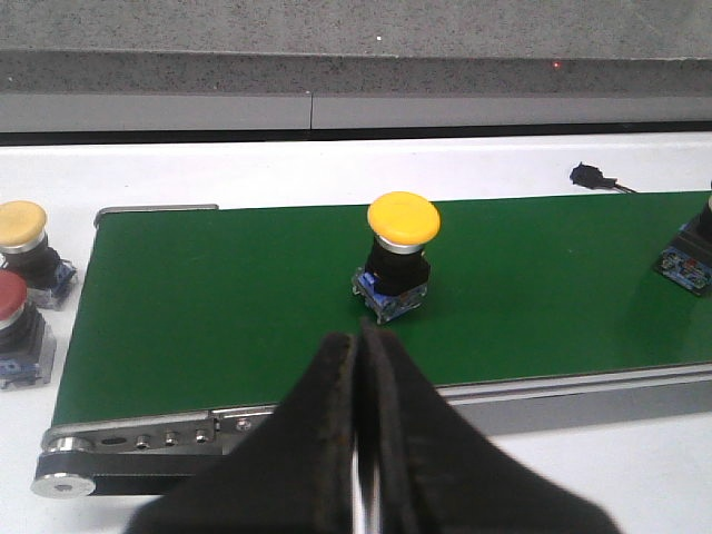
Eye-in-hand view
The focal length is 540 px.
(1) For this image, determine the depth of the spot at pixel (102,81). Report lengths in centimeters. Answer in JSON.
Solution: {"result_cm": 47.5}
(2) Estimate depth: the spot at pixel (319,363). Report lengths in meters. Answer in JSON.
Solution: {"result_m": 0.101}
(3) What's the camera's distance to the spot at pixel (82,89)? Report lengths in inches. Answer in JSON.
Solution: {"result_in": 18.8}
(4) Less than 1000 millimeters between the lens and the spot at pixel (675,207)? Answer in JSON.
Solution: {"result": true}
